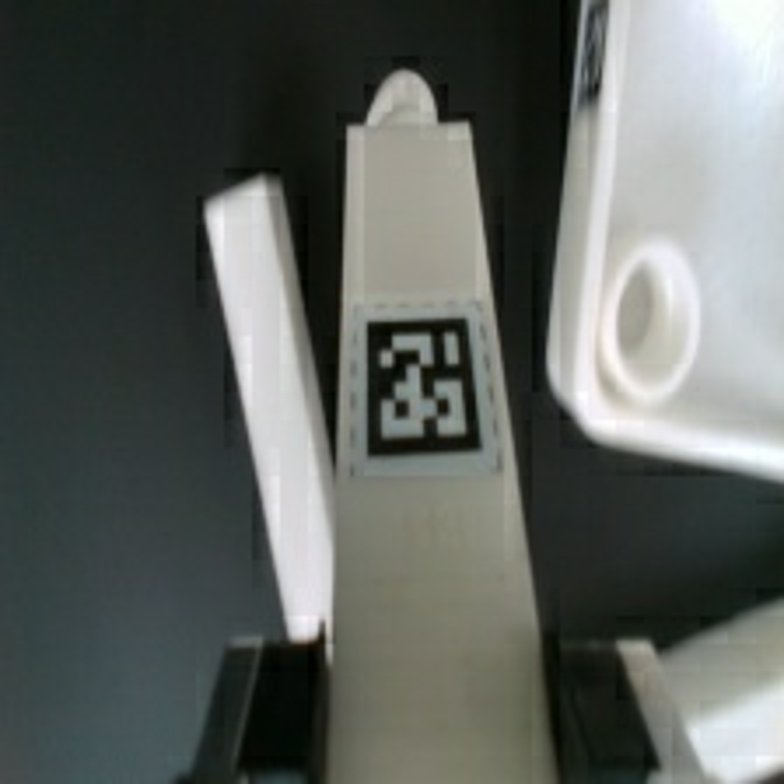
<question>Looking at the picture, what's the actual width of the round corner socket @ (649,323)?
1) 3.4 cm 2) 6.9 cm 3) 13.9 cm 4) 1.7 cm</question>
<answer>1</answer>
